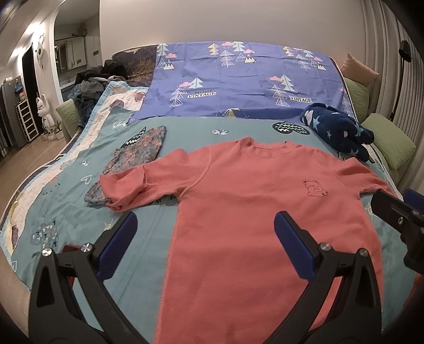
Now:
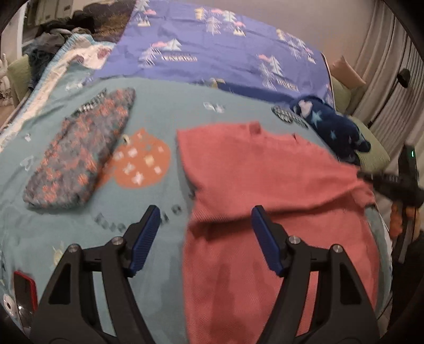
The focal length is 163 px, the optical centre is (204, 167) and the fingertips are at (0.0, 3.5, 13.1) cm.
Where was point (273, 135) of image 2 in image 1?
[262, 145]
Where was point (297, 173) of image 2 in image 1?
[283, 172]
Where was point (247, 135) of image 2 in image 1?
[237, 148]
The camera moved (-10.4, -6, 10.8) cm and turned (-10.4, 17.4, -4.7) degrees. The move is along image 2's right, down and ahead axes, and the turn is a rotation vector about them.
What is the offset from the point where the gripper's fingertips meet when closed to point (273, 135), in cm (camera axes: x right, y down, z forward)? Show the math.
In image 1: (262, 145)
Lens distortion: small
Corrected for the turn = (262, 145) rotated by (10.4, -17.4, 4.7) degrees = (214, 119)
Parallax in x = 214 - 273 = -59 px
Pixels from centre = 214 - 204 = 10 px
Depth = (focal length * move right - pixels from centre * move ahead) / parallax = (163 * (-10.4) - 10 * 10.8) / (-59) = (-1695.2 - 108) / (-59) = -1803.2 / (-59) = 30.6 cm
Right of the camera ~ 13.9 cm
Down from the camera ~ -6.4 cm
Offset = (right, down, depth) - fingertips = (13.9, -6.4, 30.6) - (0.0, 3.5, 13.1) = (13.9, -9.9, 17.5) cm
Is that point where the fingertips would close? no
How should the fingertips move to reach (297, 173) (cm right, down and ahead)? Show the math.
In image 1: (283, 172)
Lens distortion: too large to triangulate
Depth by eye ~ 23.6 cm
Right of the camera ~ 15.2 cm
Down from the camera ~ 1.0 cm
Offset = (right, down, depth) - fingertips = (15.2, 1.0, 23.6) - (0.0, 3.5, 13.1) = (15.2, -2.5, 10.5) cm
Is that point where the fingertips would close? no
